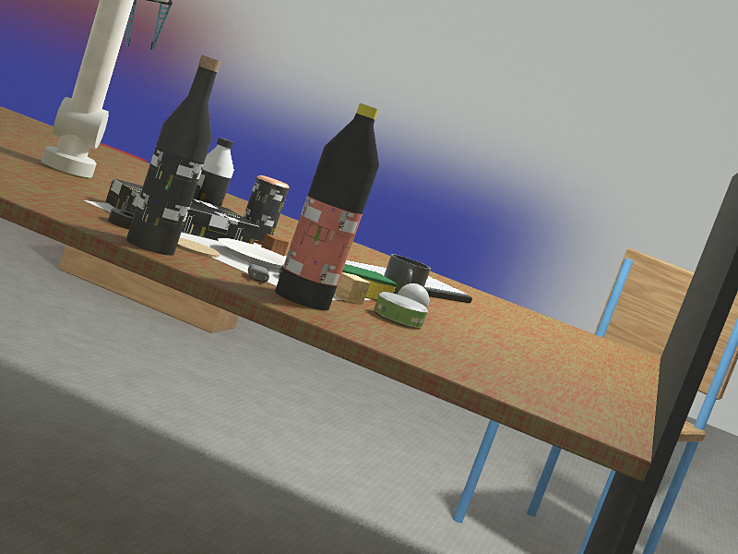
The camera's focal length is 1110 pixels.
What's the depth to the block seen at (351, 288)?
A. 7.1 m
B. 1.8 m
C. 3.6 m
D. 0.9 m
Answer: B
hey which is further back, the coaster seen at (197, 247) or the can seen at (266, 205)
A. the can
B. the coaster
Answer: A
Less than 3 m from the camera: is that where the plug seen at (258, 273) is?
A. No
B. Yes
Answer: B
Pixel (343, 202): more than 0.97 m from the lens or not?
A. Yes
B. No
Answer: A
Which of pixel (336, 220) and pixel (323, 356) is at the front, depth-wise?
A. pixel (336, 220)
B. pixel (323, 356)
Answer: A
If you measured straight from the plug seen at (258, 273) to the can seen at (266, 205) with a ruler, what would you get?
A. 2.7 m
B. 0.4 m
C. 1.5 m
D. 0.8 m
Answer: B
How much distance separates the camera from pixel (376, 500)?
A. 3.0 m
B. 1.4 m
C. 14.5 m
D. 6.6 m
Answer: A
